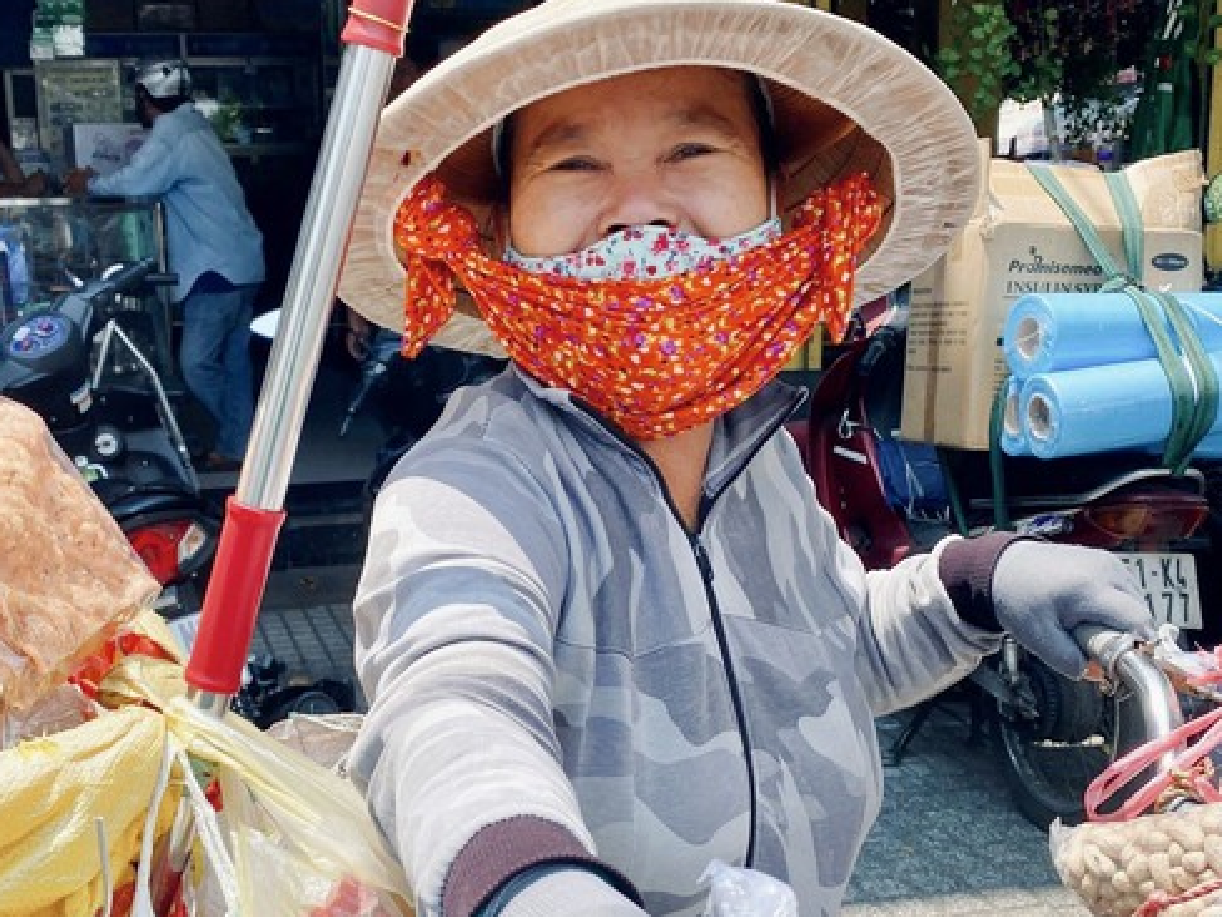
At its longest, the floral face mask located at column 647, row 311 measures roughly 0.28 m.
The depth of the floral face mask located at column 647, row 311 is 1.41 m.
